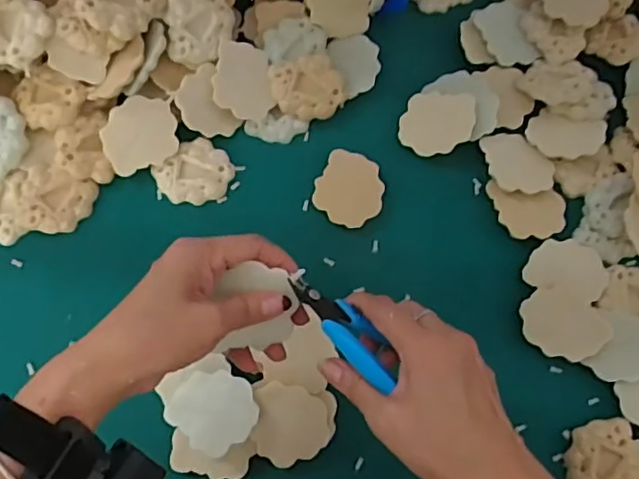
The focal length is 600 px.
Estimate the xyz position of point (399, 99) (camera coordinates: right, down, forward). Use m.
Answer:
(0.071, -0.124, 0.534)

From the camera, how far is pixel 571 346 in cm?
48.0

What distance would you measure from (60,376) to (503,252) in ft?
1.174

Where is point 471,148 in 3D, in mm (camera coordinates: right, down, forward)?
(132, -79, 523)

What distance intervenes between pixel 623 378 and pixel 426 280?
0.167 meters

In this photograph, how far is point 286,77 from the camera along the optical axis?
0.509 meters

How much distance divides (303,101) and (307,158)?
49mm

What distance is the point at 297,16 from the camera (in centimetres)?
52.7

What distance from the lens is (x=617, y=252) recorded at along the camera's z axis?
1.660ft

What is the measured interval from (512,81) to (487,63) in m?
0.027

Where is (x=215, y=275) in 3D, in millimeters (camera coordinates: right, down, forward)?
(-59, 20, 339)

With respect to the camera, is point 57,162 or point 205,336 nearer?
point 205,336

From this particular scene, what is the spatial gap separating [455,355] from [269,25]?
0.342 m

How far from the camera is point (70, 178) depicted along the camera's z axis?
0.489 meters

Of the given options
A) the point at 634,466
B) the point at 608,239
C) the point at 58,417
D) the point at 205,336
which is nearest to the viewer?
the point at 58,417

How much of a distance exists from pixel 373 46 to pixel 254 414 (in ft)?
1.091

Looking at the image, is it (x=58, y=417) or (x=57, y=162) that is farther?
(x=57, y=162)

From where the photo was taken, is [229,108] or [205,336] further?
[229,108]

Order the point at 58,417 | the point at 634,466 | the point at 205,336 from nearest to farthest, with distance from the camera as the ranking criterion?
the point at 58,417 < the point at 205,336 < the point at 634,466

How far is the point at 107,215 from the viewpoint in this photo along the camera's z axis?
499mm

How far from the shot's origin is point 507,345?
0.492 m

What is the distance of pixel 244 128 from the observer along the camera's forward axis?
1.720 feet

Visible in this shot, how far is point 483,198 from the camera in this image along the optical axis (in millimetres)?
516
